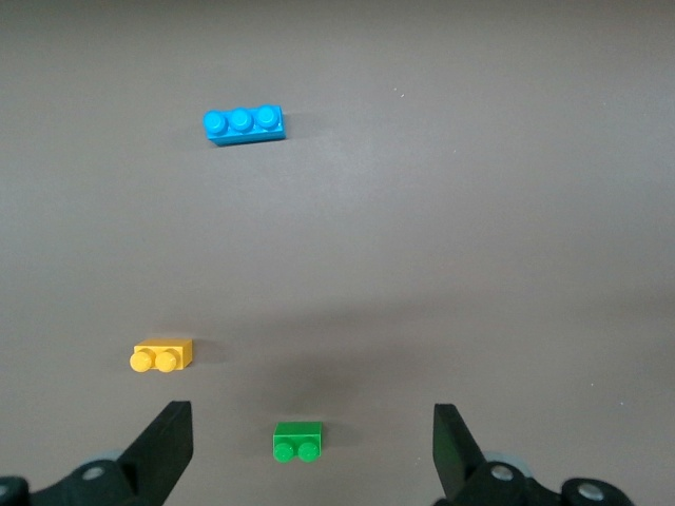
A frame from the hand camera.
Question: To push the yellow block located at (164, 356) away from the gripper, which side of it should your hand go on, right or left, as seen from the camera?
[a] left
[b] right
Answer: [b] right

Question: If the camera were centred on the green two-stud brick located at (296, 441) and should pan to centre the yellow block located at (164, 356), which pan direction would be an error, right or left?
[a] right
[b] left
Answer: [a] right

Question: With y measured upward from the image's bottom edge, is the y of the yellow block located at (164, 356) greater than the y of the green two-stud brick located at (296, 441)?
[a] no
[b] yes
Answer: [b] yes

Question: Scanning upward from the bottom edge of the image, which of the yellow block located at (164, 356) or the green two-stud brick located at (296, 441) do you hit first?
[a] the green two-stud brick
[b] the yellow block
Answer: [a] the green two-stud brick

